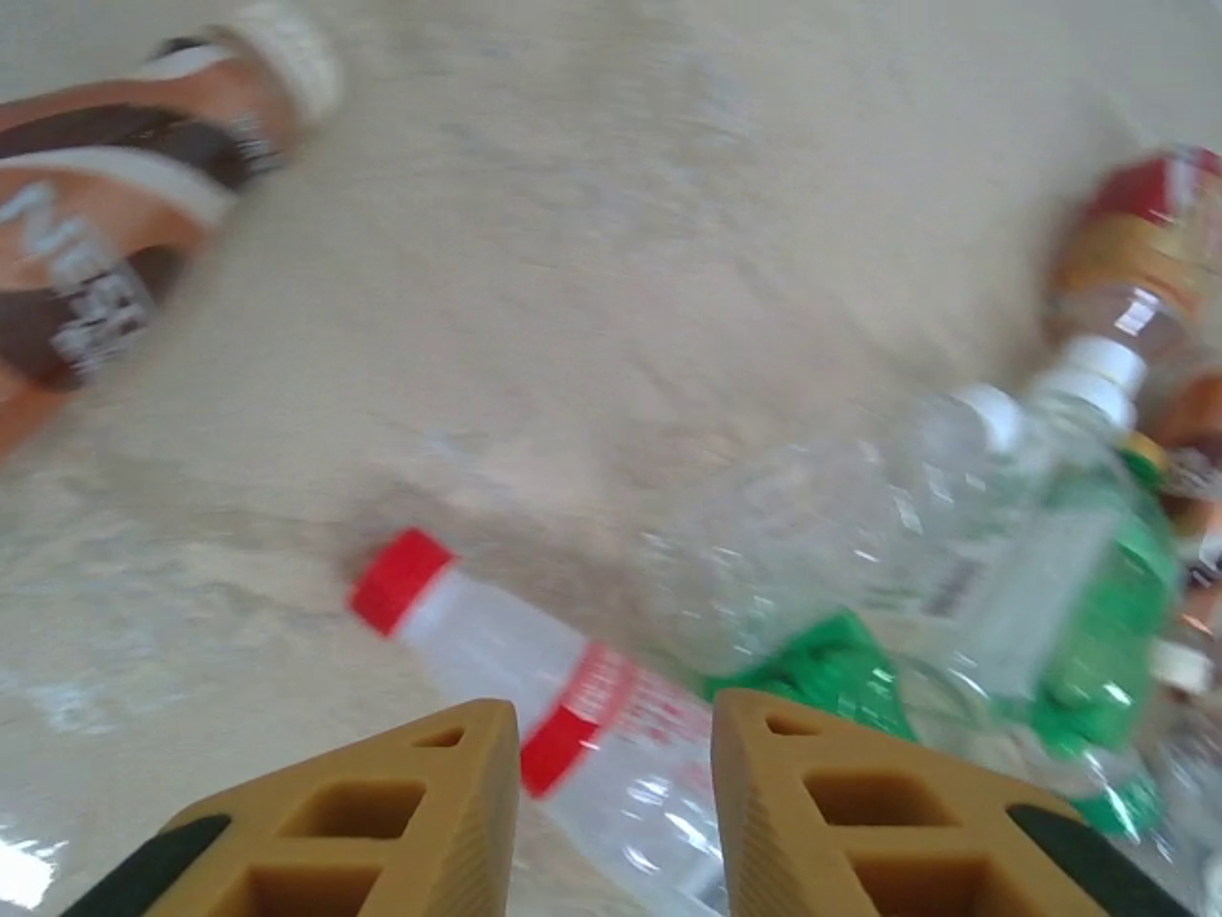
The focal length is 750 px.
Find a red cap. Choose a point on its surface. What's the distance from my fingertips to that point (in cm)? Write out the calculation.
Where the fingertips would meet: pixel (609, 725), depth: about 9.4 cm
Red cap: pixel (413, 558), depth: about 20.4 cm
Forward = object depth - fingertip depth = 20.4 - 9.4 = 11.0 cm
Right of the fingertips: about -5.3 cm
Down from the fingertips: about -0.6 cm
Straight-line distance = sqrt(forward^2 + right^2 + down^2) = sqrt(11.0^2 + (-5.3)^2 + (-0.6)^2) = 12.2 cm
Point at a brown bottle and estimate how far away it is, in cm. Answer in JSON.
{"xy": [125, 170], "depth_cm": 17.6}
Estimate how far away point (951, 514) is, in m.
0.255
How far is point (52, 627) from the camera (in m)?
0.190
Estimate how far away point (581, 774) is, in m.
0.191
